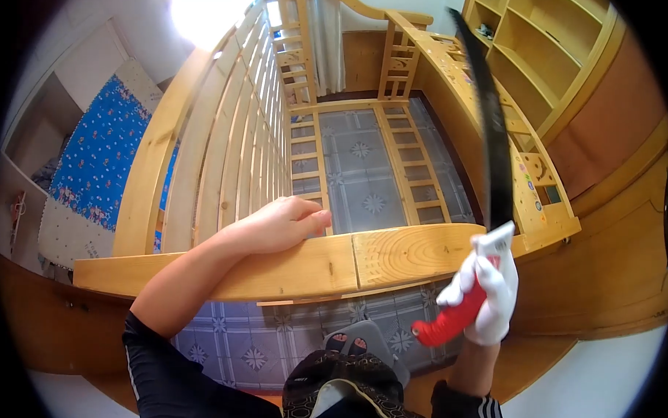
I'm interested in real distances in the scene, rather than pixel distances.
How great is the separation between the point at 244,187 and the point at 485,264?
86.6 cm

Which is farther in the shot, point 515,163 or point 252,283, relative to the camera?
point 515,163

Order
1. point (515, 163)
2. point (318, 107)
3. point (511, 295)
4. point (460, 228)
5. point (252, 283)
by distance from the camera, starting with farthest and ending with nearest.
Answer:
1. point (318, 107)
2. point (515, 163)
3. point (460, 228)
4. point (252, 283)
5. point (511, 295)

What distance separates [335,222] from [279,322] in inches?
37.32

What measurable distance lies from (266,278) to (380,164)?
198.6 centimetres

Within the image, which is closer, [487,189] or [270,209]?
[487,189]

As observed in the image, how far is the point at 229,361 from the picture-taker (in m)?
1.413

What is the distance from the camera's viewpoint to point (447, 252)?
0.269 metres

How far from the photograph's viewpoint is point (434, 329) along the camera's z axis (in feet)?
0.752

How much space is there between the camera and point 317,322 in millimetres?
1558

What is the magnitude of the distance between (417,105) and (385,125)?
1.965 feet

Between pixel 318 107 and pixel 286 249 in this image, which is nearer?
pixel 286 249

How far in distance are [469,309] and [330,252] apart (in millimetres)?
180

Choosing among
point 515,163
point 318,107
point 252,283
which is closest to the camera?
point 252,283

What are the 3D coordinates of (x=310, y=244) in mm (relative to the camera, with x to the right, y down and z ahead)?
(-29, 42, 269)

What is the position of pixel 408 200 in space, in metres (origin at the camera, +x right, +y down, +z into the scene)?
(0.643, -0.077, 1.889)

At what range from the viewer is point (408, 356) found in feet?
4.677

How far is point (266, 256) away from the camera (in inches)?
10.33

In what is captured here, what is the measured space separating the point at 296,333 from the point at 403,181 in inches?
62.41

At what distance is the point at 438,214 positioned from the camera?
6.512 ft

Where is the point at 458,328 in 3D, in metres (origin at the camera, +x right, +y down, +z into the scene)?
(0.149, 0.142, 0.212)

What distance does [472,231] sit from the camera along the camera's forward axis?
0.960 feet

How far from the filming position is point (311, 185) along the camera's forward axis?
2.056 m
